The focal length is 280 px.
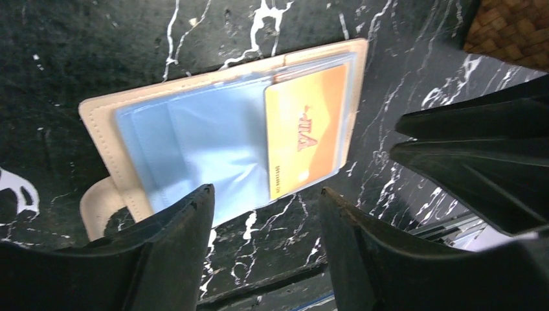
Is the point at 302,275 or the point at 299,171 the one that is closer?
the point at 299,171

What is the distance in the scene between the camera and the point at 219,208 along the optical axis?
18.1cm

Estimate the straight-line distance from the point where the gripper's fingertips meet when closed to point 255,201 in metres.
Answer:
0.05

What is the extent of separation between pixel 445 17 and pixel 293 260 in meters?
0.25

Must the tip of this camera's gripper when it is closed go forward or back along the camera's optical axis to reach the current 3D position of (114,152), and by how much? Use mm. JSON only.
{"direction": "back", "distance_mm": 18}

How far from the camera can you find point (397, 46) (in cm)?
19.6

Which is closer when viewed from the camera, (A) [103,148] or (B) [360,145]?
(A) [103,148]

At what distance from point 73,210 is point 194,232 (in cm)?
8.0

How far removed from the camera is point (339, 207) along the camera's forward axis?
109 mm

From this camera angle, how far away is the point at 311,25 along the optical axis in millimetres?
152

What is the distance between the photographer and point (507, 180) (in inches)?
5.87

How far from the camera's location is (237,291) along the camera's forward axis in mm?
273

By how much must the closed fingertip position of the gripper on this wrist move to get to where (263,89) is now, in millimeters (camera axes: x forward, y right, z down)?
(0, -1, -54)

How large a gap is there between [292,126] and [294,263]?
185 mm

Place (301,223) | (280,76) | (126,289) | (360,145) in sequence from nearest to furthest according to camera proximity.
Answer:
1. (126,289)
2. (280,76)
3. (360,145)
4. (301,223)

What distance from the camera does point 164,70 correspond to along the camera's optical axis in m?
0.13

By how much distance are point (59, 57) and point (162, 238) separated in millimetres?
84

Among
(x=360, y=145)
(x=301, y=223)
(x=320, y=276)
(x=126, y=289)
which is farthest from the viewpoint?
(x=320, y=276)

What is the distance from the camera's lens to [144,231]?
85 millimetres

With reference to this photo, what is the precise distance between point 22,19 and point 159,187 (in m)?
0.09

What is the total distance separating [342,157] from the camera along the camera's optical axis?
21.9cm

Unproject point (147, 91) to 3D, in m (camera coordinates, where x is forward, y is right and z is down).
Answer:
(0.126, -0.055, -0.030)

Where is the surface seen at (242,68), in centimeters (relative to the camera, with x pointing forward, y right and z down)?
(14.5, -1.4, -4.6)

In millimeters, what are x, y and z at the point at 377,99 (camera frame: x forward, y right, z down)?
(215, 83, -45)

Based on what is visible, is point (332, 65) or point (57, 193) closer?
point (57, 193)

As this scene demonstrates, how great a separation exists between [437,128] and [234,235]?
15.9 centimetres

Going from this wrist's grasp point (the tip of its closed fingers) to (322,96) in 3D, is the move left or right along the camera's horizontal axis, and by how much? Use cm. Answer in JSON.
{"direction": "right", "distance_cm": 3.5}
